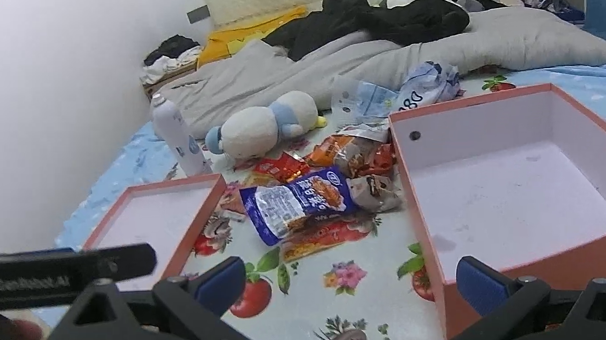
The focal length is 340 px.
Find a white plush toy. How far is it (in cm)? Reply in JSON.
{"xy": [251, 130], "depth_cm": 69.0}
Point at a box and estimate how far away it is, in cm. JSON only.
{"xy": [519, 180], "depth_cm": 51.1}
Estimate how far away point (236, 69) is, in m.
1.16
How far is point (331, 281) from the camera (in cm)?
44.3
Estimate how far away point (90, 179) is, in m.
1.34
